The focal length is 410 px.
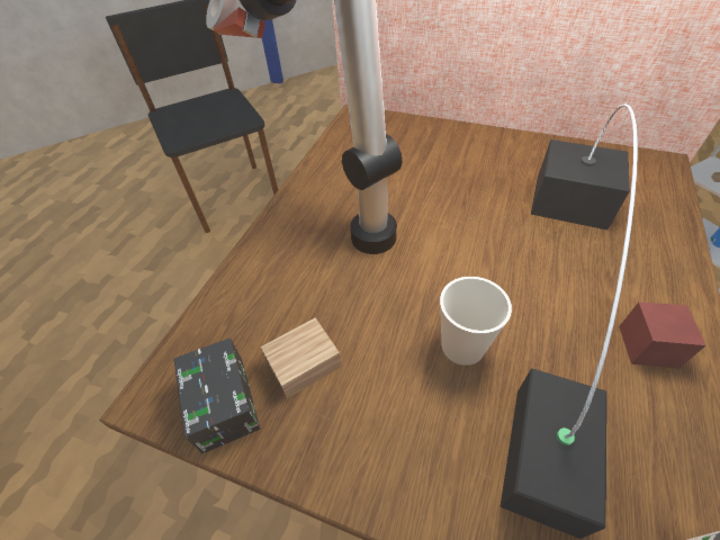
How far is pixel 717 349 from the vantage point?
506 millimetres

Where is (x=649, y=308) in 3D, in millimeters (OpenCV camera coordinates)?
(342, 46, 485)

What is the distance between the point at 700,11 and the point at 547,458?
2.290ft

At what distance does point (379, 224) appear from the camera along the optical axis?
1.986 ft

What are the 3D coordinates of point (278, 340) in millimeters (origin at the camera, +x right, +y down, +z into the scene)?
(-99, 86, 500)

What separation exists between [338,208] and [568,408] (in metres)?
0.459

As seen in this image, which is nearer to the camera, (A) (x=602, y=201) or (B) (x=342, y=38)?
(B) (x=342, y=38)

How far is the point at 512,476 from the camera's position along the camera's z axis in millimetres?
385

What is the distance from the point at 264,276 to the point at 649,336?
0.499 metres

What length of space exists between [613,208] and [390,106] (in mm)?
506

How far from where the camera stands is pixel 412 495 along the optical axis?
0.416 metres

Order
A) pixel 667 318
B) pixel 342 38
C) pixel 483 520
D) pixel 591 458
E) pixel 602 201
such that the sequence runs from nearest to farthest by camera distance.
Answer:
pixel 591 458, pixel 483 520, pixel 342 38, pixel 667 318, pixel 602 201

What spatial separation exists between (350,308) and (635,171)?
1.180 feet

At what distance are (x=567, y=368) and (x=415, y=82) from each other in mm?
632

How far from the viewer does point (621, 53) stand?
27.08 inches

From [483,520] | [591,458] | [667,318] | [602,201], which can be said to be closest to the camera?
[591,458]

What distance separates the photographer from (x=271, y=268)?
625 millimetres

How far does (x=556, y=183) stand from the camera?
0.619 metres

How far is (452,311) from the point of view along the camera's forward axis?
0.508 metres

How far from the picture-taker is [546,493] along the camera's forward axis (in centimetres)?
35.7

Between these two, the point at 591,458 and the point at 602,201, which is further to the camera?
the point at 602,201

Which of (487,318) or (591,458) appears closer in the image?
(591,458)

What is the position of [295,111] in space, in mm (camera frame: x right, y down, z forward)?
(-434, -1062, 2754)
